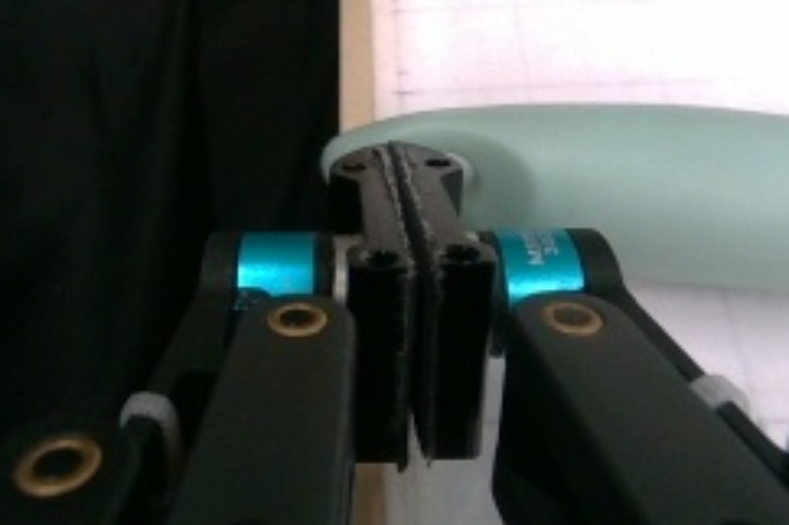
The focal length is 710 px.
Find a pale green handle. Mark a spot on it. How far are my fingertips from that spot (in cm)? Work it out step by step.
Where the fingertips would meet: pixel (371, 232), depth ≈ 11.2 cm
Pale green handle: pixel (764, 203), depth ≈ 9.7 cm
Ahead = object depth − fingertip depth = 9.7 − 11.2 = -1.5 cm
Right of the fingertips ≈ 5.3 cm
Down from the fingertips ≈ -0.5 cm
Total distance = √(ahead² + right² + down²) = √((-1.5)² + 5.3² + (-0.5)²) = 5.5 cm
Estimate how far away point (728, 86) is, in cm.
12.6
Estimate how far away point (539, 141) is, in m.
0.102
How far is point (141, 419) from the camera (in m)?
0.064
